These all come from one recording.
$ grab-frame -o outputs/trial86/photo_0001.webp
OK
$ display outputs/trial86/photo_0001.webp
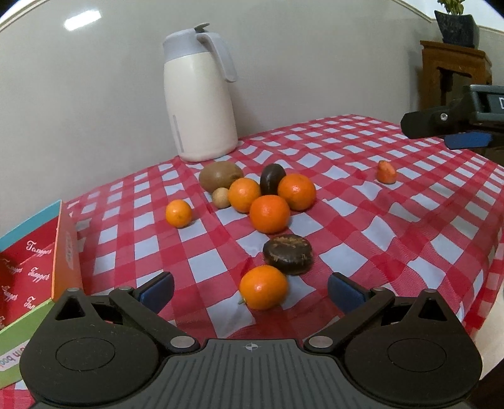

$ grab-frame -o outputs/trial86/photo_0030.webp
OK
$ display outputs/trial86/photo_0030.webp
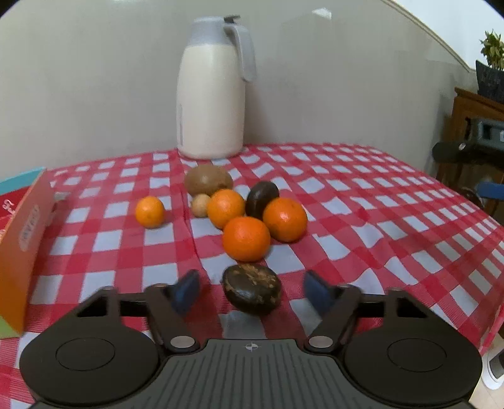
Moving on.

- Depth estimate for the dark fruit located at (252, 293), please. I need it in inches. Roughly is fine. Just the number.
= 5
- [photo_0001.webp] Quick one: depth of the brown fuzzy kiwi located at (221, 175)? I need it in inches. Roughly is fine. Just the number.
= 11
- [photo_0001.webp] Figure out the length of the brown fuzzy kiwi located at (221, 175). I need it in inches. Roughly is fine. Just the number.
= 2
